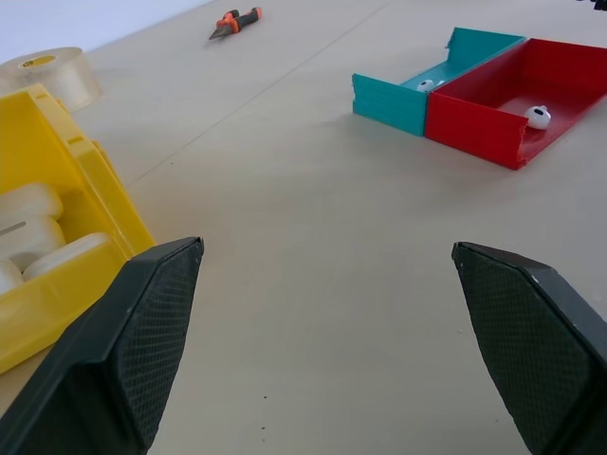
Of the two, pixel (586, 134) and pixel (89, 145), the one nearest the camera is pixel (89, 145).
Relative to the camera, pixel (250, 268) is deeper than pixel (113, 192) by 0.040 meters.
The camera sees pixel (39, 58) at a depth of 0.438 meters.
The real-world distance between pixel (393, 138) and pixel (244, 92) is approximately 0.211 meters.
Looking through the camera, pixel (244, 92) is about 0.437 meters away.
